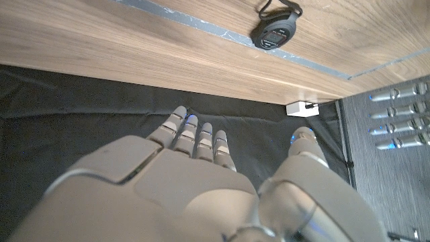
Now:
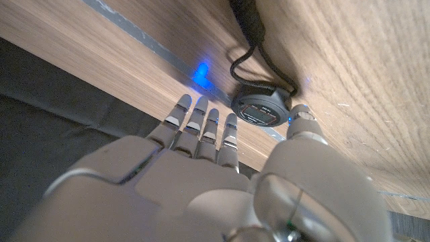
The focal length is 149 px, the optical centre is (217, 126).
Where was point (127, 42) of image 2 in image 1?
[177, 30]
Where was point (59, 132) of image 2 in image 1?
[133, 124]
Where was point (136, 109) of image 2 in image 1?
[171, 90]
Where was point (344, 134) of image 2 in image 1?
[333, 28]
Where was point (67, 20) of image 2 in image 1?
[134, 33]
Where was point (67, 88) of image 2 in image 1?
[122, 92]
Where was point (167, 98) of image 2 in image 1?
[200, 64]
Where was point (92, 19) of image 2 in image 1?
[154, 24]
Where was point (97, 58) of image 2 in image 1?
[149, 54]
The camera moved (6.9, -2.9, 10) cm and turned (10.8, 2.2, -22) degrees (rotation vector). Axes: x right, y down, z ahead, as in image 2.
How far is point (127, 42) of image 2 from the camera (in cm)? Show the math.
Same point in image 1: (177, 30)
Lens distortion: small, but non-square pixels can throw off triangulation
Estimated depth ≈ 15.5 cm
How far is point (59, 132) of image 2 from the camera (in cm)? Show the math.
Same point in image 1: (133, 124)
Lens distortion: small
With the camera's turn undone = (133, 124) rotated by (-10.8, -2.2, 22) degrees = (128, 119)
Disparity in x = 128 - 59 = 69 px
Pixels from centre = 128 - 217 = -89 px
Depth = (focal length × move right - pixels from centre × move ahead) / disparity = (149 × 6.9 - (-89) × 10) / 69 = (1028.1 - (-890)) / 69 = 1918.1 / 69 = 27.8 cm
